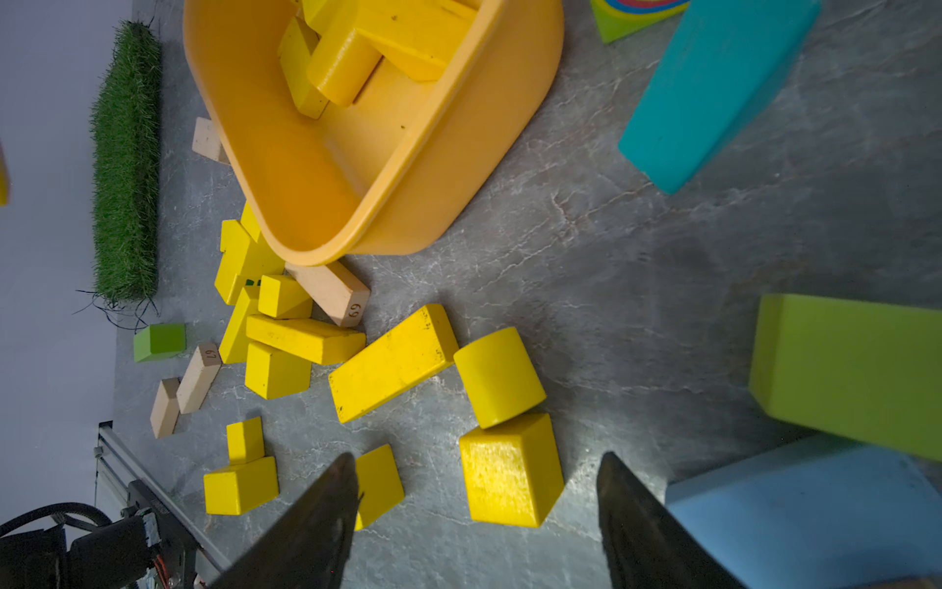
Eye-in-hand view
left shift needed to align gripper with the green block at (845,375)? Answer: Nope.
Is the yellow cube at (495,366) beyond where the jaws end up after a 0.09 m advance along their pointing direction? Answer: Nope.
Is the yellow block at (410,354) found on the right side of the jaws from the camera's view? Answer: Nope.
